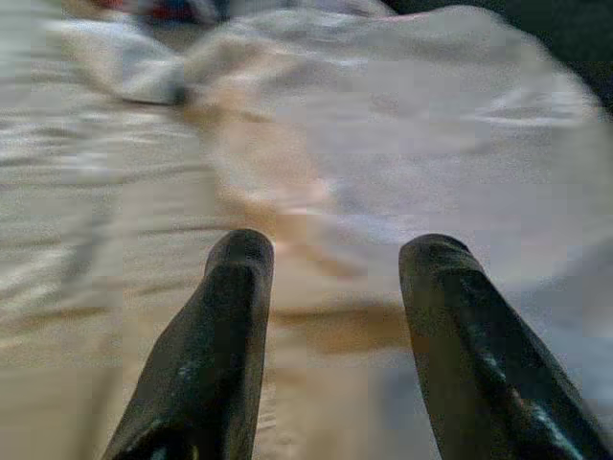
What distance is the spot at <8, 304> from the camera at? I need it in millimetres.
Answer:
266
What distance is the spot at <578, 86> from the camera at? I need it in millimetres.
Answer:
402
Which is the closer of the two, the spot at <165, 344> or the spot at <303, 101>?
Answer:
spot at <165, 344>
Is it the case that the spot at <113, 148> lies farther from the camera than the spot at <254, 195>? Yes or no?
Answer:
yes
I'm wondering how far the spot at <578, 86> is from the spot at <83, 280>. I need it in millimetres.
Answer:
501
